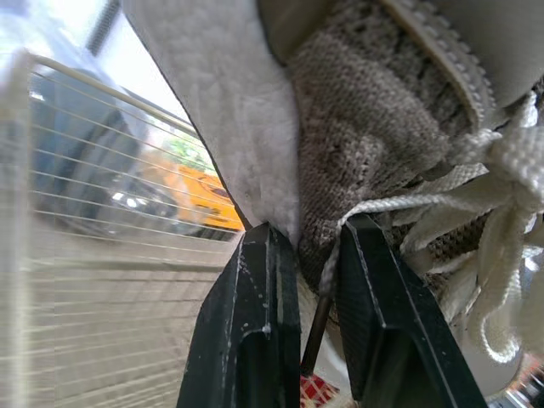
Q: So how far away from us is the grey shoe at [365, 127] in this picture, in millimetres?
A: About 64 millimetres
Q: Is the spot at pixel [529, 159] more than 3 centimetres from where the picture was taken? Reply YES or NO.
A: YES
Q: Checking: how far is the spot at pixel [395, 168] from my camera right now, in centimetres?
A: About 7.4 centimetres
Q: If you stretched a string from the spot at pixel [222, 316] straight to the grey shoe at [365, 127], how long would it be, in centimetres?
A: About 4.5 centimetres
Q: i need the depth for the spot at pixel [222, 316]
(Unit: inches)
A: About 2.5 inches
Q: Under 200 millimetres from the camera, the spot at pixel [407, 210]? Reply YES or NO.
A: YES
